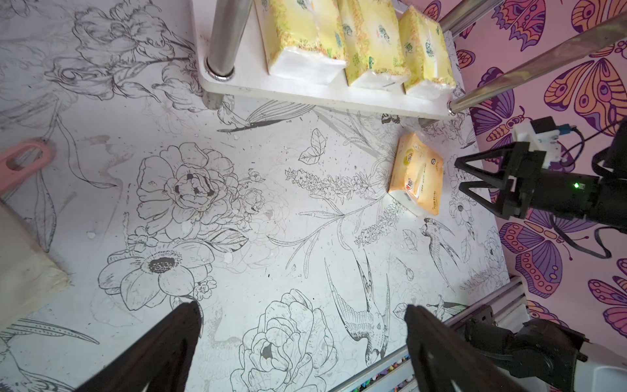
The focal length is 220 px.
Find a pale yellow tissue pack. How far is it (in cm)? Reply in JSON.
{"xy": [301, 25], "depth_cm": 22.5}
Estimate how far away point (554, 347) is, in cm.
32.7
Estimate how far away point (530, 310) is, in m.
0.58
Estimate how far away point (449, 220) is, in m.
0.49
